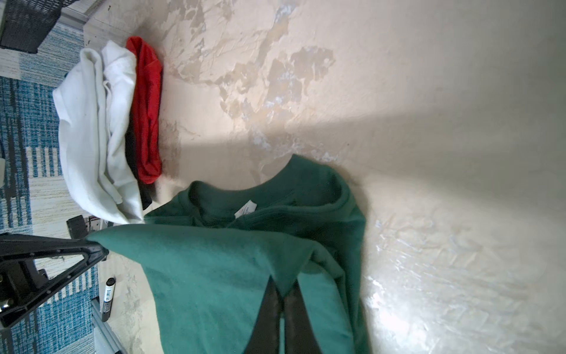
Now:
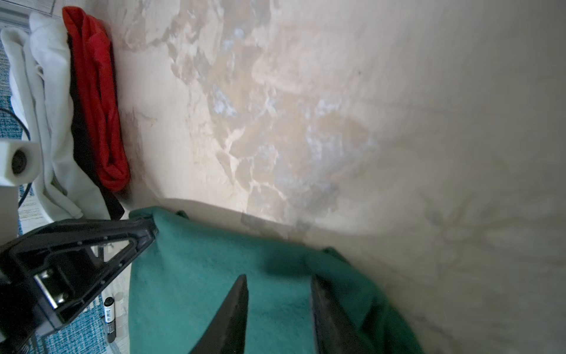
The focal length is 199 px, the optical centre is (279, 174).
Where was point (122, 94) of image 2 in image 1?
[166, 108]
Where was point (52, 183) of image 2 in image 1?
[104, 174]
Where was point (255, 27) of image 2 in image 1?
[290, 101]
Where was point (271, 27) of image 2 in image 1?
[301, 104]
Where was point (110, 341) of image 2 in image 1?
[103, 320]
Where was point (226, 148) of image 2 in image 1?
[259, 168]
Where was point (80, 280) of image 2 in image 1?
moved
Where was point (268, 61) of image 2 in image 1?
[296, 122]
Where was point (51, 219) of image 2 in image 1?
[99, 203]
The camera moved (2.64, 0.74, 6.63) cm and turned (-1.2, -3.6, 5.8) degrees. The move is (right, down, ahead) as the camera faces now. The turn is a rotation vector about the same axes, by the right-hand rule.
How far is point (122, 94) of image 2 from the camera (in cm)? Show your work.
Same point in image 1: (166, 108)
Lens distortion: small
Without the rotation = (166, 108) rotated by (1.2, 3.6, -5.8) degrees = (175, 117)
Disparity in x = 175 − 122 = 53 px
Pixels from centre = 175 − 279 = -104 px
Depth = (focal length × move right − pixels from centre × move ahead) / disparity = (199 × 2.64 − (-104) × 6.63) / 53 = (525.36 − (-689.52)) / 53 = 1214.88 / 53 = 22.9 cm
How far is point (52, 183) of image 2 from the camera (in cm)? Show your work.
Same point in image 1: (104, 174)
Lens distortion: small
Without the rotation = (104, 174) rotated by (1.2, 3.6, -5.8) degrees = (126, 186)
Disparity in x = 126 − 52 = 74 px
Pixels from centre = 126 − 279 = -153 px
Depth = (focal length × move right − pixels from centre × move ahead) / disparity = (199 × 2.64 − (-153) × 6.63) / 74 = (525.36 − (-1014.39)) / 74 = 1539.75 / 74 = 20.8 cm
